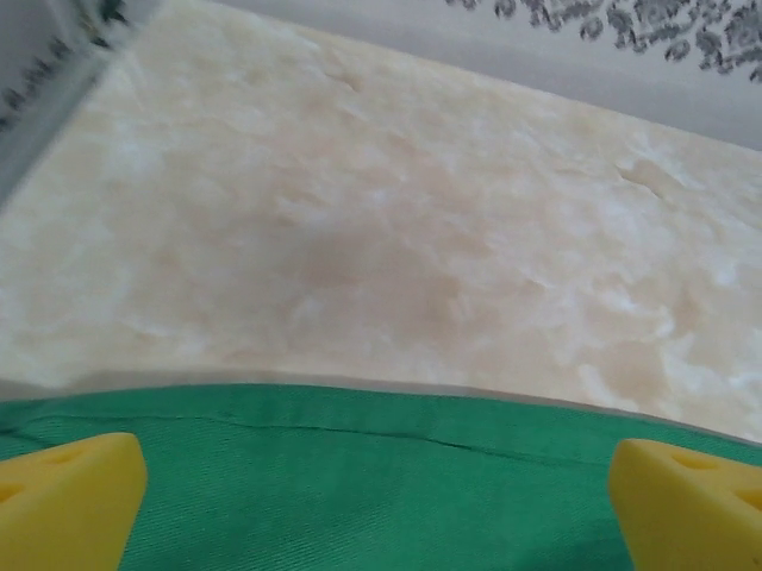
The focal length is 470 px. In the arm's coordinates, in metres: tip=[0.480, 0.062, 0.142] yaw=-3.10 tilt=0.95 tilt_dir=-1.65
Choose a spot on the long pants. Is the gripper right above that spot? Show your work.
Long pants: pixel (357, 452)
Where the gripper would land: (332, 500)
Error right in the image ≈ 0.011 m
Error up in the image ≈ 0.020 m
Image right, in the arm's axes = (cos(yaw), sin(yaw)) = (cos(-3.10), sin(-3.10)) = (-0.999, -0.042)
Image up, in the arm's axes = (-sin(yaw), cos(yaw)) = (0.042, -0.999)
Move = error right · image right + error up · image up = 0.011 · (-0.999, -0.042) + 0.020 · (0.042, -0.999) = (-0.010, -0.020) m
New position = tip + move = (0.480, 0.062) + (-0.010, -0.020) = (0.470, 0.042) m
Distance to move = √((-0.010)² + (-0.020)²) = 0.022 m
Lined up (within 0.02 m)? 0.022 ≥ 0.02, so no
